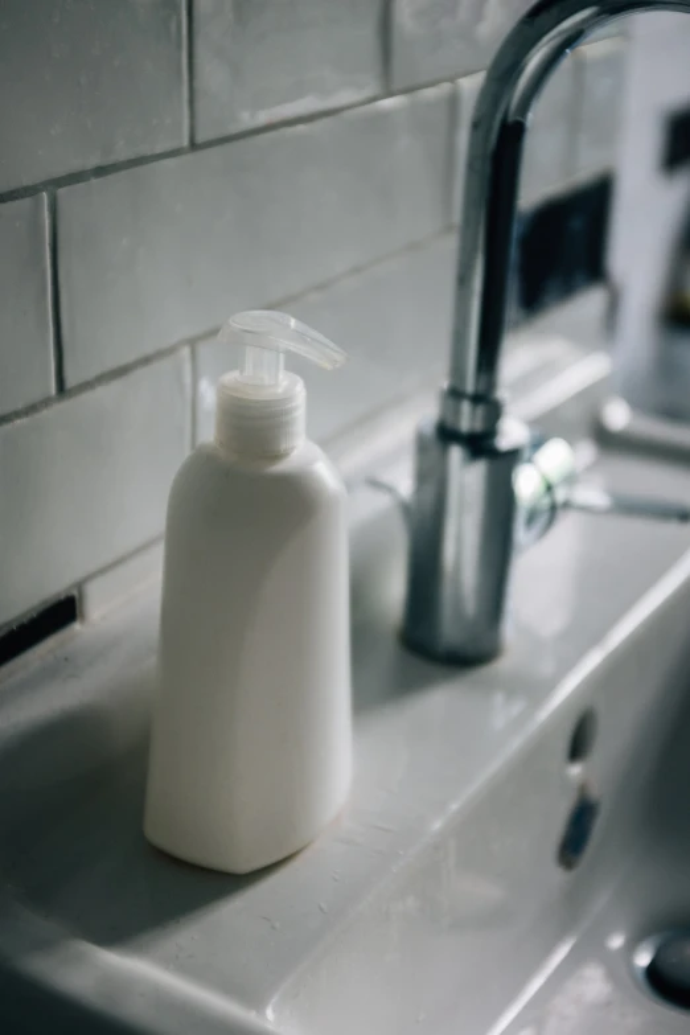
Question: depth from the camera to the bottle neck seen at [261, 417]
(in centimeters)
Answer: 72.3 centimeters.

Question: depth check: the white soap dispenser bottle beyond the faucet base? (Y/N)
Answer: N.

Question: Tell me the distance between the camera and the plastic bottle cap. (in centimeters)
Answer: 73.0 centimeters.

